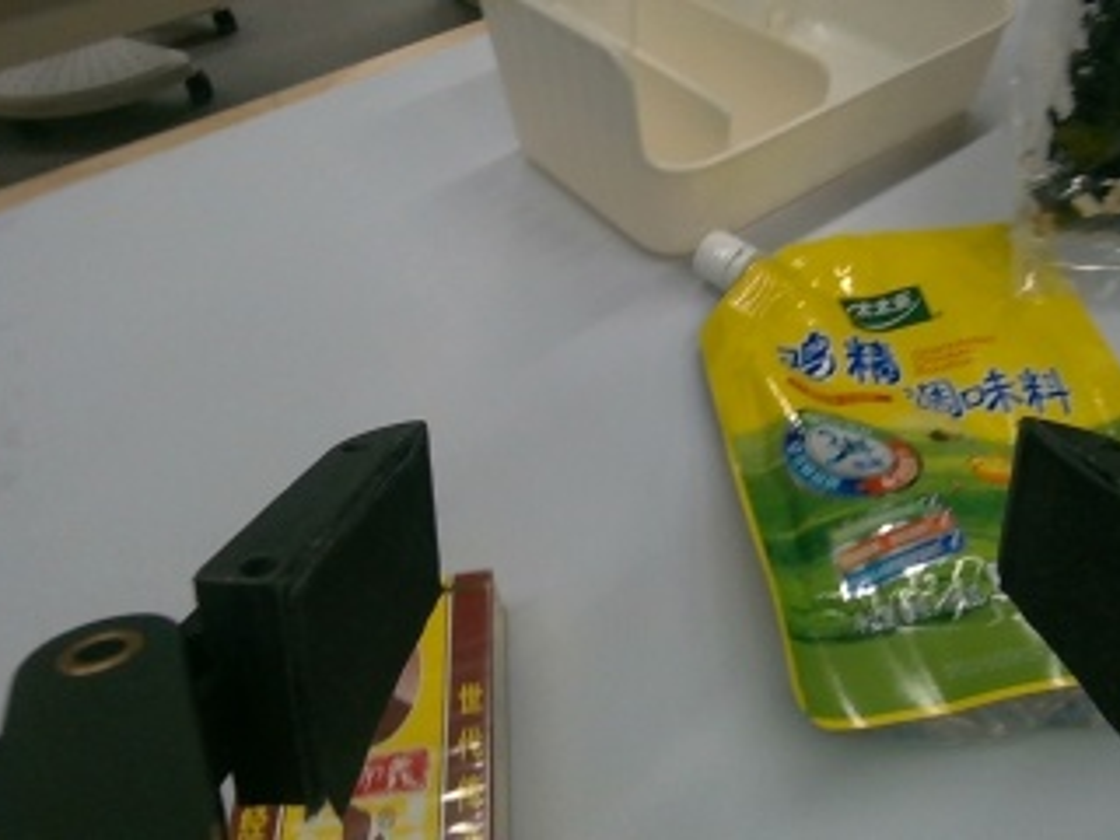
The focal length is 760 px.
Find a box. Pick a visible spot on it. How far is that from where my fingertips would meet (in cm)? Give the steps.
Where the fingertips would meet: pixel (703, 470), depth: about 11.4 cm
Box: pixel (694, 106), depth: about 29.5 cm
Forward = object depth - fingertip depth = 29.5 - 11.4 = 18.1 cm
Right of the fingertips: about 1.2 cm
Down from the fingertips: about -12.9 cm
Total distance = sqrt(forward^2 + right^2 + down^2) = sqrt(18.1^2 + 1.2^2 + (-12.9)^2) = 22.3 cm
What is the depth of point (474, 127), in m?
0.396
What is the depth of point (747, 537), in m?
0.236
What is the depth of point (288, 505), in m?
0.076
